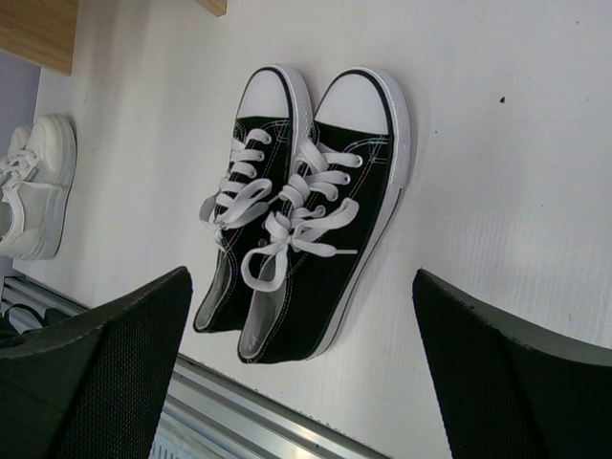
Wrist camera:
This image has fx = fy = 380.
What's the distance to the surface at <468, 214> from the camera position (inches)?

Somewhere near 10.8 in.

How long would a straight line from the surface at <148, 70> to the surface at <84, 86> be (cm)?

Roughly 18.3 cm in a straight line.

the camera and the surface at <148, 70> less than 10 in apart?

no

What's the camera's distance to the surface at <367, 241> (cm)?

Estimated at 29.3 cm.

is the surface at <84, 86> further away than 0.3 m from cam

yes

